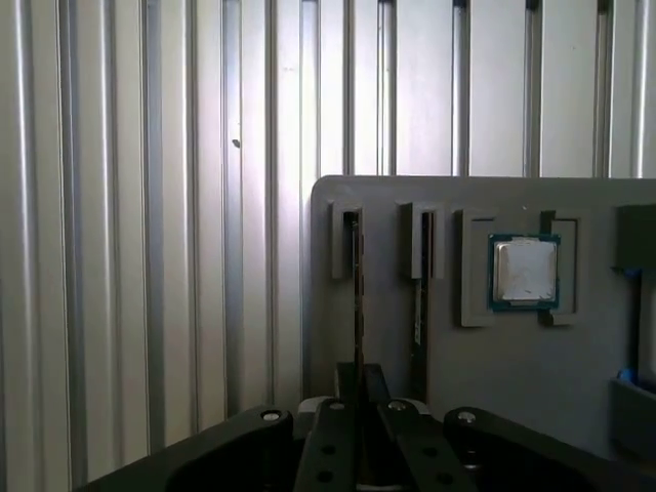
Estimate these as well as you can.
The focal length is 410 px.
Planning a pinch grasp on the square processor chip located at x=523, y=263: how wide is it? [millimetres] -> Approximately 34 millimetres.
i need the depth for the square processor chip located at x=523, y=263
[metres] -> Maybe 0.195 metres.
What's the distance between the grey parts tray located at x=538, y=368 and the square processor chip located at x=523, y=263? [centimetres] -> That's roughly 5.9 centimetres.
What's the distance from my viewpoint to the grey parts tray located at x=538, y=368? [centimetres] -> The camera is 21.0 centimetres from the grey parts tray located at x=538, y=368.
